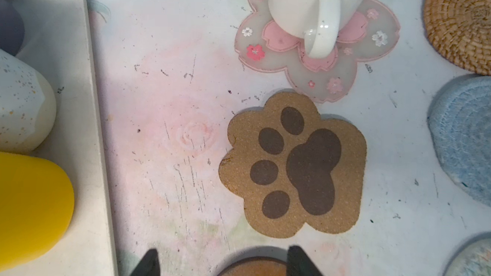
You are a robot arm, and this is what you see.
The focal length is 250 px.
<question>If you cut the photo in half but wanted to keep the woven rattan round, which half would you throw away, right or left?</question>
<answer>left</answer>
<question>Would it be wrong to say the gripper is to the right of the woven rattan round in the wrist camera image?</question>
<answer>yes</answer>
